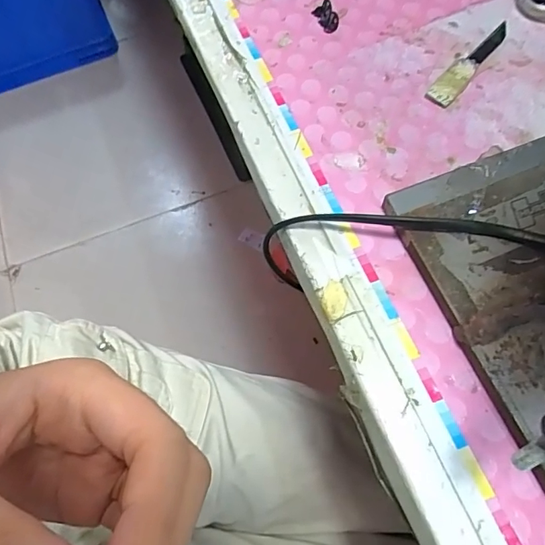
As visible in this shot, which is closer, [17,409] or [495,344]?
[17,409]

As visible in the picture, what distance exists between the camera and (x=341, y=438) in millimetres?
430

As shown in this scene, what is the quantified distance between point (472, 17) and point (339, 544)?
0.439 m

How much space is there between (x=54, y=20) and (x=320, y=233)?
1.291 m

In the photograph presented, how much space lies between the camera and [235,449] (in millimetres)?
394

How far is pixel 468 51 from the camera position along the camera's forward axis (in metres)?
0.292

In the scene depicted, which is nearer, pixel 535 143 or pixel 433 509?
pixel 433 509

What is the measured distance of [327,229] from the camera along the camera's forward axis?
0.802 feet

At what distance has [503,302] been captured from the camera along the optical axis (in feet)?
0.701

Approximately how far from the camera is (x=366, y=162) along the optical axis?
261 mm

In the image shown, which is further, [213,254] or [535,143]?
[213,254]

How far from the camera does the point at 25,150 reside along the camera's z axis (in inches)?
48.15

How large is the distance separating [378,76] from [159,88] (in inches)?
48.62

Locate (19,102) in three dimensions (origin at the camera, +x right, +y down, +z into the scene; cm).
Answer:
(-68.5, -46.1, 129.0)

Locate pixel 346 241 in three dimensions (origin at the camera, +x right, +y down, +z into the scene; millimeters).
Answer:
(37, -15, 241)

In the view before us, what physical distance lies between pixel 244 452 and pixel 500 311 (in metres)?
0.256

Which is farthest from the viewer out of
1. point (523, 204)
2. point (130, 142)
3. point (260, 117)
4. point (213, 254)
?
point (130, 142)

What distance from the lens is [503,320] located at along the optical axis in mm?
211

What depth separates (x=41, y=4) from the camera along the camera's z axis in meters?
1.176

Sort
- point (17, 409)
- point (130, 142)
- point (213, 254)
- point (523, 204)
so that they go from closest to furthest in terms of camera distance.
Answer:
point (17, 409) < point (523, 204) < point (213, 254) < point (130, 142)

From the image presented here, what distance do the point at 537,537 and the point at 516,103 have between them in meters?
0.222

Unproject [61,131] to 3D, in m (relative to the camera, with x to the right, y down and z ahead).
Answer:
(-0.555, -0.370, 1.254)

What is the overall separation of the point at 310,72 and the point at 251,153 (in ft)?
0.221
